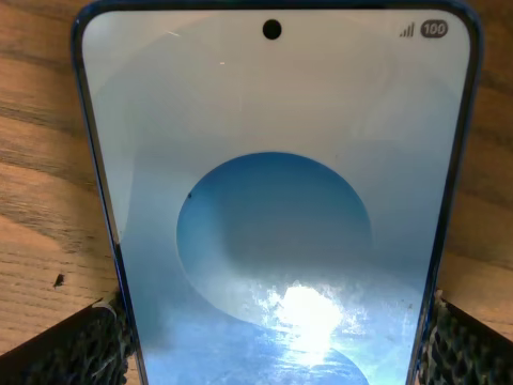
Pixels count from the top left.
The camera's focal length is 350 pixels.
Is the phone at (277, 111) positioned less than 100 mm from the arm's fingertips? Yep
